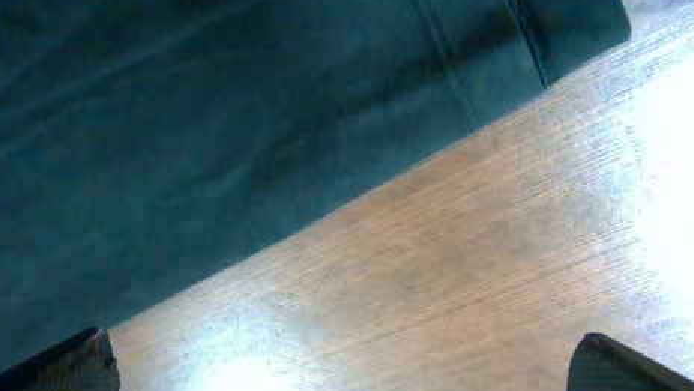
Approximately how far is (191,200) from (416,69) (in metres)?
0.105

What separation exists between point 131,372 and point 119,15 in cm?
18.4

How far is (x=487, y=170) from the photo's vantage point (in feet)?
0.583

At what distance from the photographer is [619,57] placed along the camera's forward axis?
0.154 m

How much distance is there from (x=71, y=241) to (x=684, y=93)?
0.250 metres

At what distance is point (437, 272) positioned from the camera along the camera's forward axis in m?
0.202

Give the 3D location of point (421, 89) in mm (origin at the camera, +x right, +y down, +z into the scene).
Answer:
(26, -36, 167)

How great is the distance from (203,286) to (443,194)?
116mm

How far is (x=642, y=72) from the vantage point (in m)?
0.155

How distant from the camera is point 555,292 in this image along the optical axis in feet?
0.652

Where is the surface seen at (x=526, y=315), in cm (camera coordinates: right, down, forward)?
(7.5, 5.0, 20.6)

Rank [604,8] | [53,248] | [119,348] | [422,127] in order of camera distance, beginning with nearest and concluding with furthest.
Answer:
1. [604,8]
2. [422,127]
3. [53,248]
4. [119,348]

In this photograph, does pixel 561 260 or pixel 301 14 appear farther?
pixel 561 260

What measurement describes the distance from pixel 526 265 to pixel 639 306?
4.9cm

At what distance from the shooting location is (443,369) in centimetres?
22.7

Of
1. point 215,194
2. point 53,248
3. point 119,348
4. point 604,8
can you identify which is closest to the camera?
point 604,8

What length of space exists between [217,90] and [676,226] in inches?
6.90

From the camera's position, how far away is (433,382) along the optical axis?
0.760 ft

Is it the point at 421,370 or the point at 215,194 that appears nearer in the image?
the point at 215,194

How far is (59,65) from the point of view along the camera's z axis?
18.1 cm

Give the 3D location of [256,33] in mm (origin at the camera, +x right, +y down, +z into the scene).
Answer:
(-31, -56, 165)

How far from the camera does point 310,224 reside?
199 millimetres
